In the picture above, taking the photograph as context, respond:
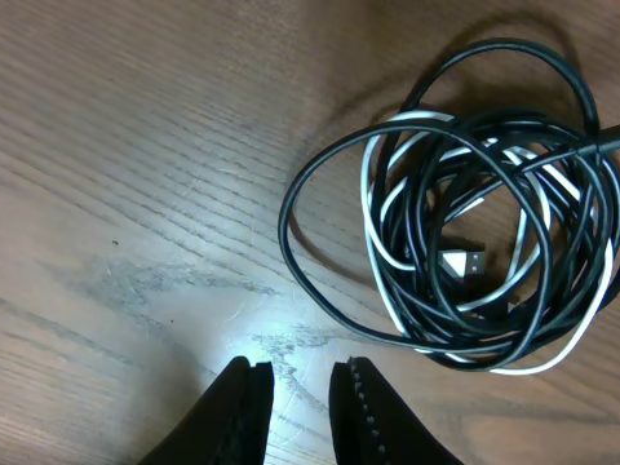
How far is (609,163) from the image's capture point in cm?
17.9

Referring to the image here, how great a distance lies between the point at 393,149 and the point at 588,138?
0.252ft

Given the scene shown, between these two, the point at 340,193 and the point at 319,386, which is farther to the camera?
the point at 319,386

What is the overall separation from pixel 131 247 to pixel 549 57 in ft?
0.693

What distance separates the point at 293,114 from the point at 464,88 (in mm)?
78

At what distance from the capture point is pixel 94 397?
0.246 metres

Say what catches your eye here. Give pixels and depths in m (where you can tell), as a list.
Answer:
- coil [454,144]: 0.184 m
- white cord [376,246]
- silver plug [465,262]: 0.212 m

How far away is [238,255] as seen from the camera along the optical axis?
21.7 centimetres

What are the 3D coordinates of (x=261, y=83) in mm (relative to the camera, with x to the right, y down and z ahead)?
(-22, -68, 190)

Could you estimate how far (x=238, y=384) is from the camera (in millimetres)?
79

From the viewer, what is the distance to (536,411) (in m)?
0.249

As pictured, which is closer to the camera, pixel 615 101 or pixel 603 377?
pixel 615 101

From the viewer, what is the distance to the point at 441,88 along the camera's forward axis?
0.191 m

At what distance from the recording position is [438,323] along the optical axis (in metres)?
0.201

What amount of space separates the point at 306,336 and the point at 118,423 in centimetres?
13.1

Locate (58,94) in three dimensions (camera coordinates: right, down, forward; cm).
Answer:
(-11.7, -6.4, 19.1)

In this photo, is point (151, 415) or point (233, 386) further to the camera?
point (151, 415)

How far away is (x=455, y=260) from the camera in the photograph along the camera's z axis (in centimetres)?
21.0
